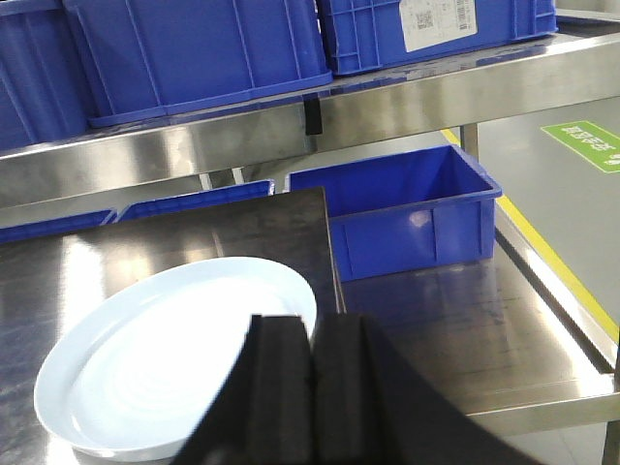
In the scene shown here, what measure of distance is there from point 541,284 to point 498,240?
18.4 centimetres

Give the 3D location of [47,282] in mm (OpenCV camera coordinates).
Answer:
(-273, 68, 503)

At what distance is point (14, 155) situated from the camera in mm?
550

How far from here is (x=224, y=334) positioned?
34.5cm

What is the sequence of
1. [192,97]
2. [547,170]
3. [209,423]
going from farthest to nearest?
[547,170]
[192,97]
[209,423]

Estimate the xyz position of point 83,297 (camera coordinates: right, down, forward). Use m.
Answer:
(-0.211, 0.075, 0.450)

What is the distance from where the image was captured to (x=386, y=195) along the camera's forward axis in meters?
1.167

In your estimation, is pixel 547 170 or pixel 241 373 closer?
pixel 241 373

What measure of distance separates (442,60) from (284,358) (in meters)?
0.625

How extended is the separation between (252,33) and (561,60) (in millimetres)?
375

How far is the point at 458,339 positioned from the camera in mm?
895

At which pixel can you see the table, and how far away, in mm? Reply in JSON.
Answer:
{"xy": [426, 329], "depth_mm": 939}

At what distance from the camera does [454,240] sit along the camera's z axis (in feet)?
3.441

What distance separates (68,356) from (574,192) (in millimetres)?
2290

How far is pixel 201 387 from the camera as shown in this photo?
30.1 centimetres

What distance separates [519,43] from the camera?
0.694 meters

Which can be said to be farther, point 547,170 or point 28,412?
point 547,170

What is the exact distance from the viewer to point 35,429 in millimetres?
304
